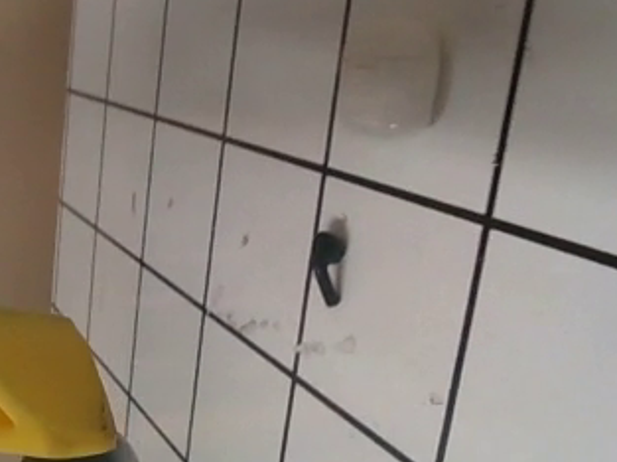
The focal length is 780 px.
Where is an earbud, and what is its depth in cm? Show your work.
Location: (328, 253)
Edges: (323, 296), (330, 233)
Size in pixels = √((330 − 323)² + (296 − 233)²) = 63 px
Real size ≈ 2.7 cm
Distance from the camera = focal length × real size ÷ size in pixels = 780 × 2.7 ÷ 63 = 33.4 cm
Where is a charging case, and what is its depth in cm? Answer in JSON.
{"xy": [391, 91], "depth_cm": 30.9}
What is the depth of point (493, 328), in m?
0.265
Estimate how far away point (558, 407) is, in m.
0.242
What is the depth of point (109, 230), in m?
0.597
